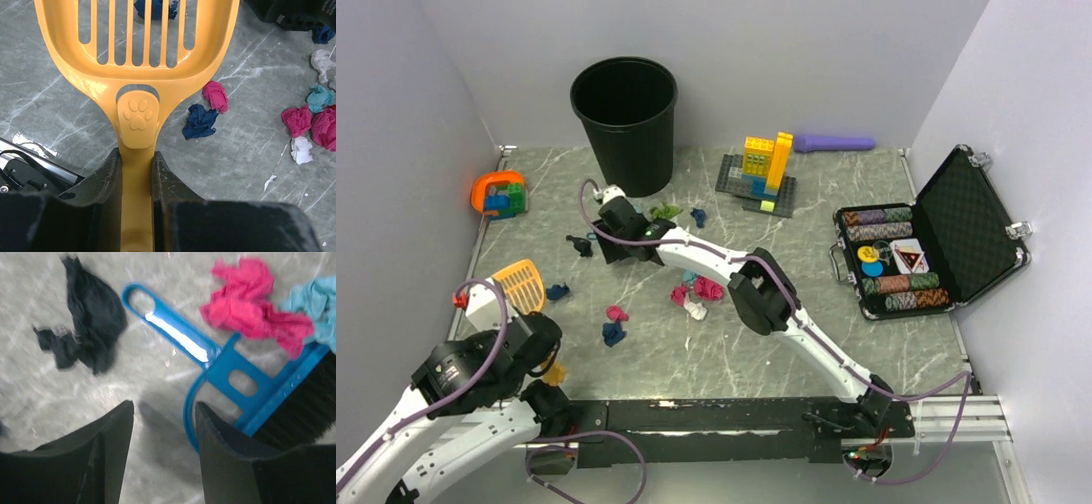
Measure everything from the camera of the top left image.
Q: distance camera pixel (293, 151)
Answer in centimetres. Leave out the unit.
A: 38.9
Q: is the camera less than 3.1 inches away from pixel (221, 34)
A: No.
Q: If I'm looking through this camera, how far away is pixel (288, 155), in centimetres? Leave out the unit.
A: 39.7
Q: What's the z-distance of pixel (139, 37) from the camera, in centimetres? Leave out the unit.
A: 30.9
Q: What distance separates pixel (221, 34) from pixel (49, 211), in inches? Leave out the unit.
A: 4.9
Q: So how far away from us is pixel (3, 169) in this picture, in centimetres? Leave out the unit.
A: 25.2
